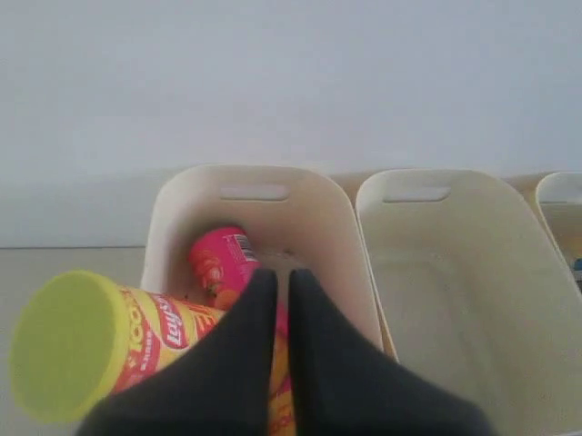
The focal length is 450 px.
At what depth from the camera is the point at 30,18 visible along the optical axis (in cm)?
27.3

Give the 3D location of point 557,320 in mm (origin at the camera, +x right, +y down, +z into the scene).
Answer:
(221, 101, 373)

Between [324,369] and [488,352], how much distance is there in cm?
45.5

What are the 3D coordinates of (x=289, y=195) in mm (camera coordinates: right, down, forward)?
(0, -2, 422)

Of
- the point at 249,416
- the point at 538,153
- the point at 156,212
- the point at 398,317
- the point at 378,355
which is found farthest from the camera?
the point at 398,317

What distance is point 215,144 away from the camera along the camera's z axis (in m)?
0.38

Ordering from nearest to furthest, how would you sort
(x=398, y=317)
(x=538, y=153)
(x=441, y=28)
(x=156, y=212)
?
(x=441, y=28) → (x=156, y=212) → (x=538, y=153) → (x=398, y=317)

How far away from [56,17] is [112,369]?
0.685 feet

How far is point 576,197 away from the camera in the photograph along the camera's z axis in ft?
1.59

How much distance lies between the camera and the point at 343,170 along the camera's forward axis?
42.7cm

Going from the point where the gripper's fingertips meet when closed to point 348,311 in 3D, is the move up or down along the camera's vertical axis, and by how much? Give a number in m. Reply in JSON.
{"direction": "down", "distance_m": 0.058}

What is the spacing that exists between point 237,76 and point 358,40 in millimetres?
88

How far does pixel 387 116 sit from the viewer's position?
368mm

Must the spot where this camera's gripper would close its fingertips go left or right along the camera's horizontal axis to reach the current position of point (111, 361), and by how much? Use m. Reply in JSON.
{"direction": "left", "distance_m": 0.080}

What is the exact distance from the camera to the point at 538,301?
1.291 ft

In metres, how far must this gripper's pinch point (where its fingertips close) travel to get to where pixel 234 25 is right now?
0.22

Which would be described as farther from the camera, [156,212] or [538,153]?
[538,153]

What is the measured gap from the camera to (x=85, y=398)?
0.19 meters

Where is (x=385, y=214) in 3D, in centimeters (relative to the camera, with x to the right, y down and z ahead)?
(10.1, 1.8, 47.4)

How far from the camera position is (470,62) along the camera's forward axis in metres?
0.32

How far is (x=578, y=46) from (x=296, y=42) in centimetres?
20.0

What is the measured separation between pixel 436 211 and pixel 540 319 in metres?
0.14

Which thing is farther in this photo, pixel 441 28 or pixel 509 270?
pixel 509 270

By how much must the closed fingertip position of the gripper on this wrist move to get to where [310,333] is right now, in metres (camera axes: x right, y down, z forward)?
(0.002, -0.007, -0.038)

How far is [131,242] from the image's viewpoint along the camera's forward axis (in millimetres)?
504

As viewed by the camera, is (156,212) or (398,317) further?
(398,317)

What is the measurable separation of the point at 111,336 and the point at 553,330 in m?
0.35
